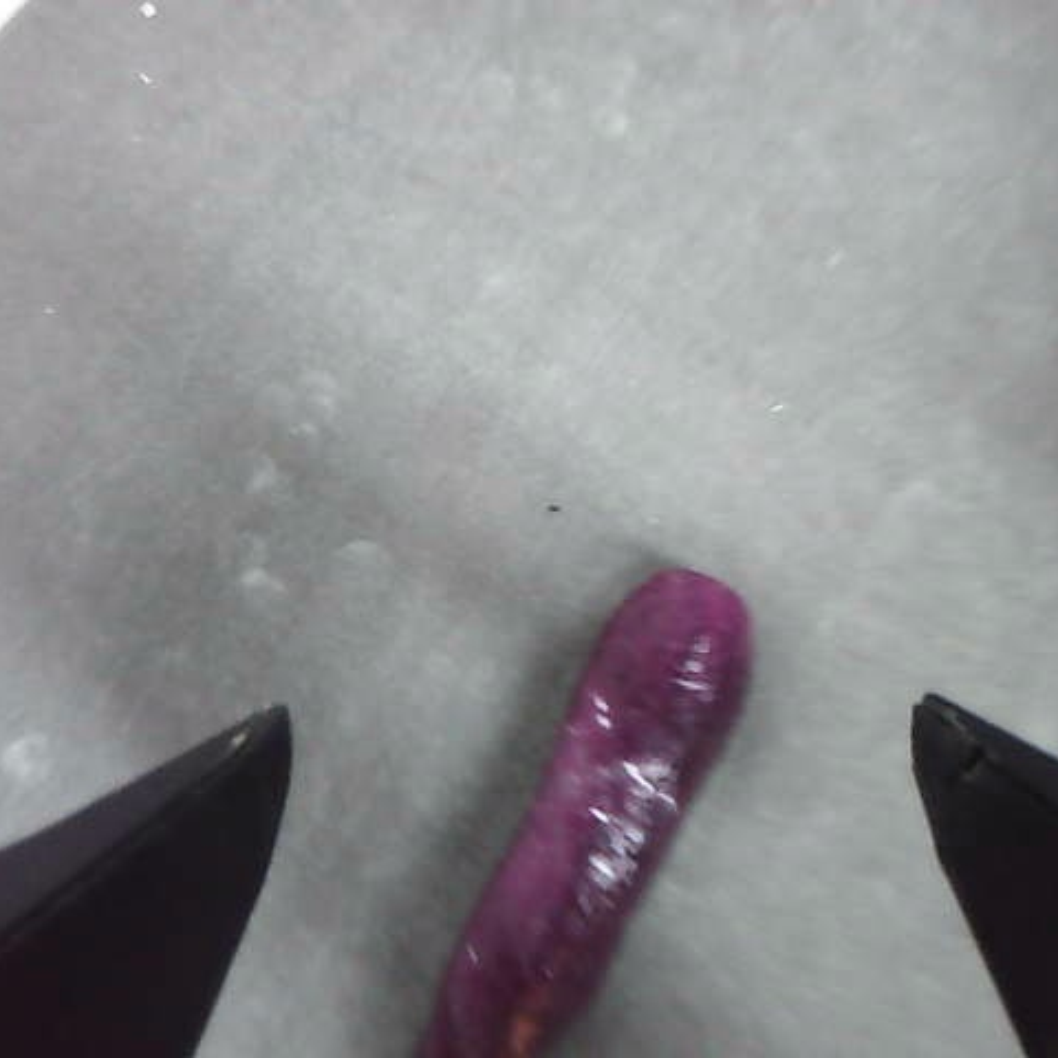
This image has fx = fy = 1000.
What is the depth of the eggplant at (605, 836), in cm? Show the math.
True size ≈ 3.4 cm
Edge pixels: (531, 802), (659, 861)
Apparent size = √((659 − 531)² + (861 − 802)²) = 141 px
Distance from the camera = focal length × true size / apparent size = 1000 × 3.4 / 141 = 24.1 cm
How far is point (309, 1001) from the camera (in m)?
0.267
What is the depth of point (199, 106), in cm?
35.6
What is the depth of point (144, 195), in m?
0.349
